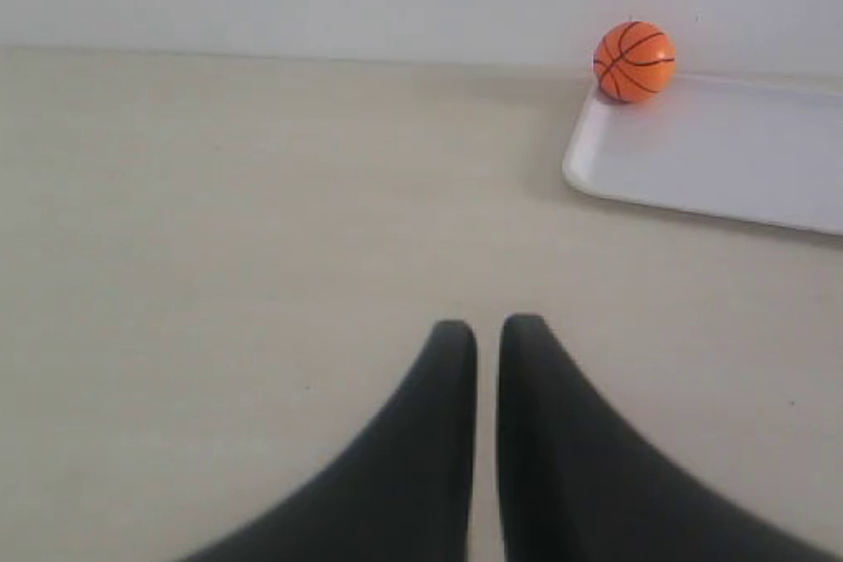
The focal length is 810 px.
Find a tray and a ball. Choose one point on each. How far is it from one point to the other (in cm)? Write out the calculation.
Tray: at (789, 159), depth: about 55.5 cm
Ball: at (635, 61), depth: about 59.6 cm
Offset in the image plane: about 12.1 cm
Depth offset = 59.6 - 55.5 = 4.1 cm
Total distance = sqrt(offset in the image plane^2 + depth offset^2) = sqrt(12.1^2 + 4.1^2) = 12.8 cm
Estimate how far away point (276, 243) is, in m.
0.47
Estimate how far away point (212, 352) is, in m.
0.39
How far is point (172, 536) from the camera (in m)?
0.31
